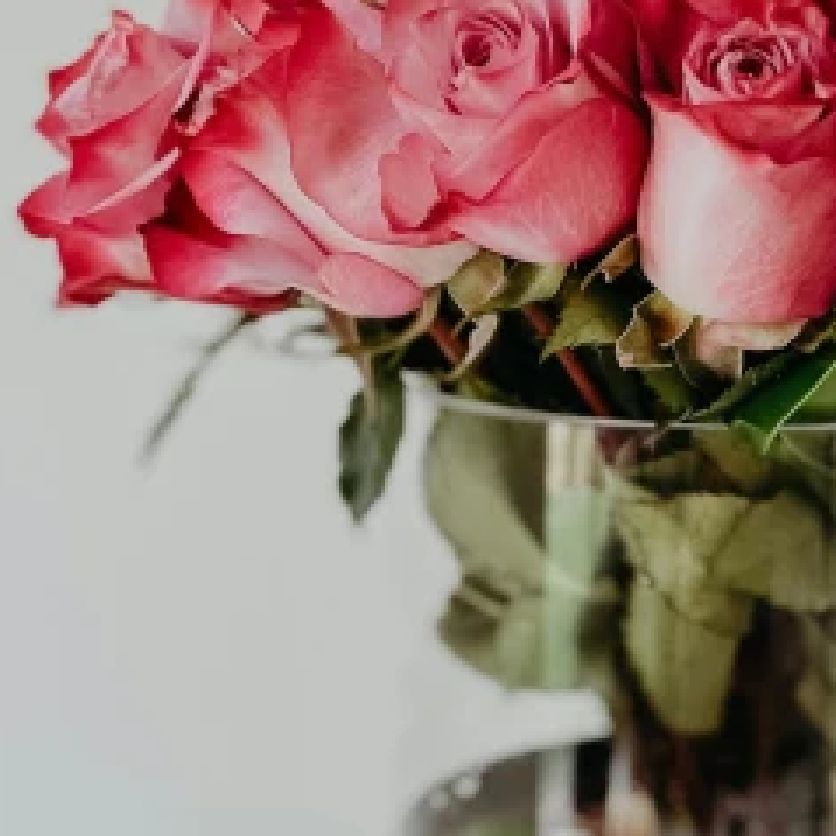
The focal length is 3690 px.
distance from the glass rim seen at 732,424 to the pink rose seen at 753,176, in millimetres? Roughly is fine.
60

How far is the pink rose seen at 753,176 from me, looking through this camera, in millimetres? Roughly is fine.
628

